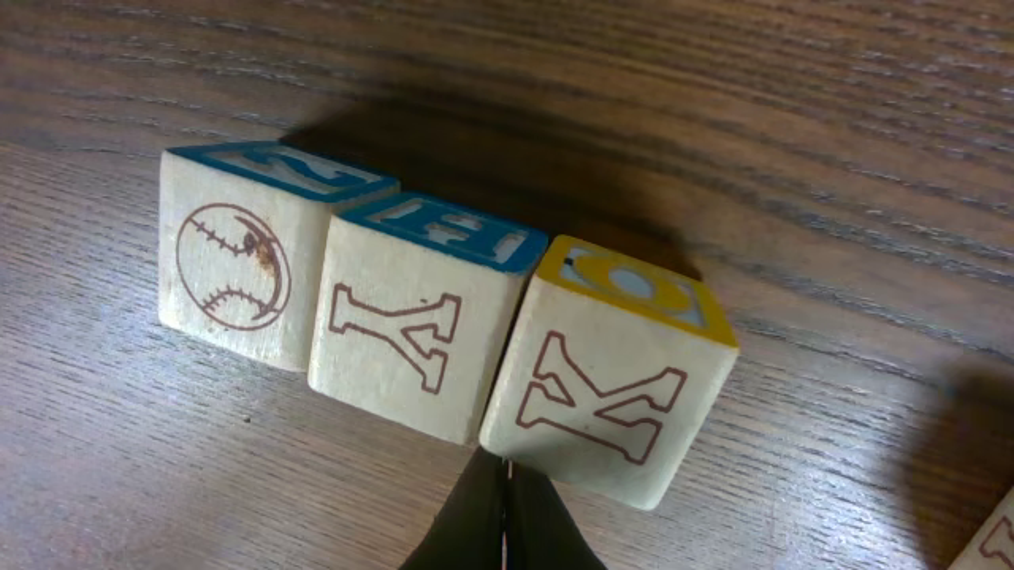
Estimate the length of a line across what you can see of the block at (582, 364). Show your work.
Physical span ≈ 2.8 cm
Opposite edges: (511, 339), (708, 409)
Apparent span = √((708 - 511)² + (409 - 339)²) = 209 px
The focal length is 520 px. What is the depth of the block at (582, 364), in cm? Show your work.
Distance from the camera = focal length × physical span / apparent span = 520 × 2.8 / 209 = 7.0 cm
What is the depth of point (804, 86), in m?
0.08
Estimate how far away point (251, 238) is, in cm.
7.6
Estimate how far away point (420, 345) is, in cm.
7.5
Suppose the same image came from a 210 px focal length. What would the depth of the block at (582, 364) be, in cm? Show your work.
Distance from the camera = focal length × physical span / apparent span = 210 × 2.8 / 209 = 2.8 cm
